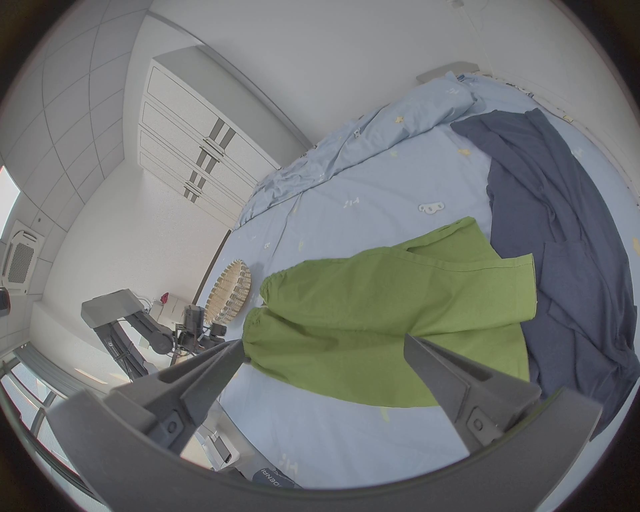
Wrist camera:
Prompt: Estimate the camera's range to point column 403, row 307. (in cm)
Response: Point column 403, row 307 sits about 21.8 centimetres away.

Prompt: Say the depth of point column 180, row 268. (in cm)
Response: The camera is 258.6 centimetres from point column 180, row 268.

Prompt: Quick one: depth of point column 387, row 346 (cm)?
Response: Roughly 21.4 centimetres from the viewpoint.

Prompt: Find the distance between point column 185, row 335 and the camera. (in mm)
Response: Maybe 363 millimetres.

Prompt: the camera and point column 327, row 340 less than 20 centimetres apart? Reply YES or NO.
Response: NO

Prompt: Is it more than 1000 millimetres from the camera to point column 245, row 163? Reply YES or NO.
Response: YES

